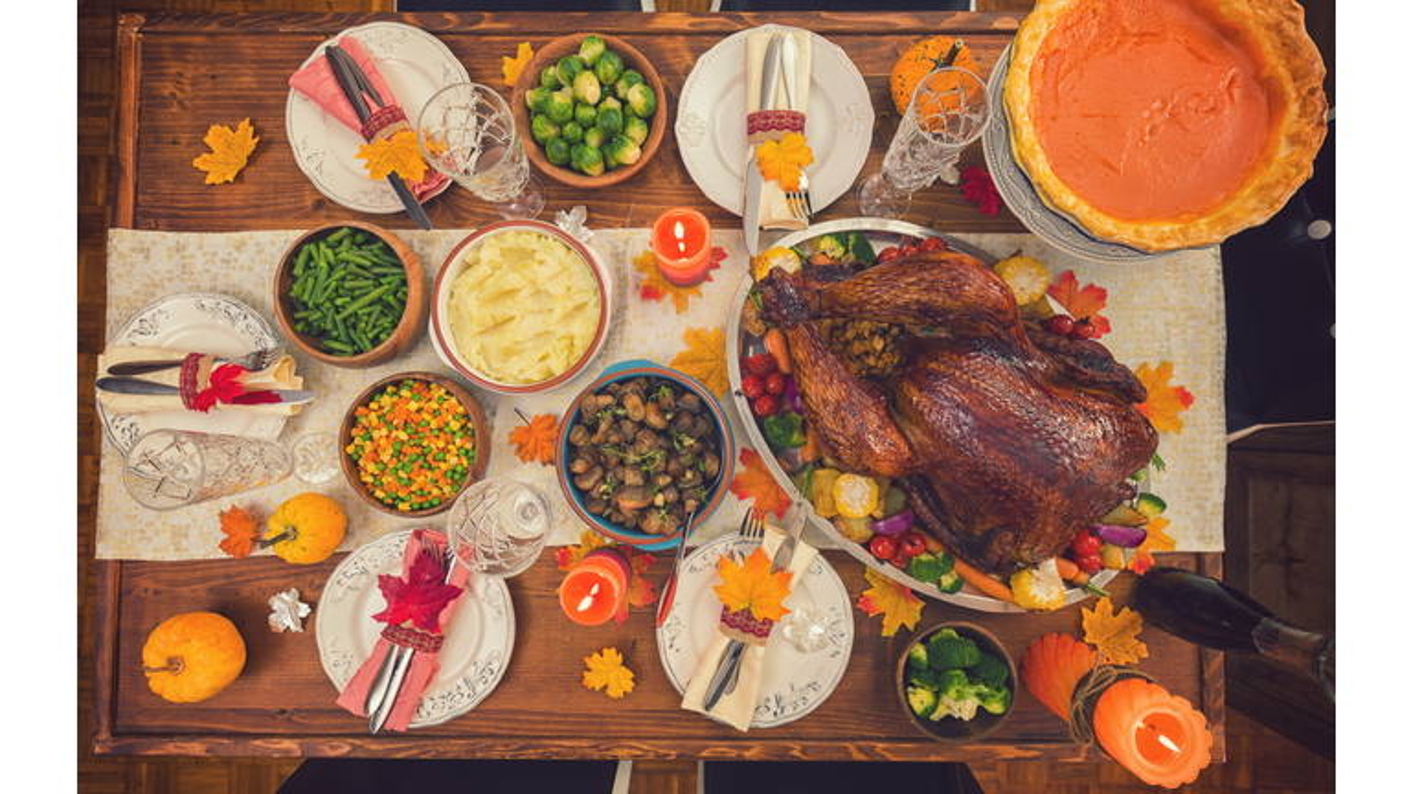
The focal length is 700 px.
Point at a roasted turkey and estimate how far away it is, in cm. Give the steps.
Position in the image: (965, 407)
Opposite edges: (767, 274), (1116, 502)
Size in the image = sqrt((1116 - 767)**2 + (502 - 274)**2) = 417 px
Real size ~ 43.4 cm
Distance = focal length * real size / size in the image = 700 * 43.4 / 417 = 72.9 cm
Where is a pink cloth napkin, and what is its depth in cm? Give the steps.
Position in the image: (417, 660)
Opposite edges: (386, 726), (445, 535)
Size in the image = sqrt((445 - 386)**2 + (726 - 535)**2) = 200 px
Real size ~ 22.6 cm
Distance = focal length * real size / size in the image = 700 * 22.6 / 200 = 79.1 cm
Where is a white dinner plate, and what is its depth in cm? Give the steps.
Position in the image: (728, 111)
Opposite edges: (677, 124), (871, 120)
Size in the image = sqrt((871 - 677)**2 + (124 - 120)**2) = 194 px
Real size ~ 22.9 cm
Distance = focal length * real size / size in the image = 700 * 22.9 / 194 = 82.6 cm
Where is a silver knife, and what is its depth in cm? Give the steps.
Position in the image: (177, 390)
Opposite edges: (96, 385), (316, 396)
Size in the image = sqrt((316 - 96)**2 + (396 - 385)**2) = 220 px
Real size ~ 24.7 cm
Distance = focal length * real size / size in the image = 700 * 24.7 / 220 = 78.6 cm
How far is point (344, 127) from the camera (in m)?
0.840
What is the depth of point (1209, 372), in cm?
84.3
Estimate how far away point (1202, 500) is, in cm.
83.5
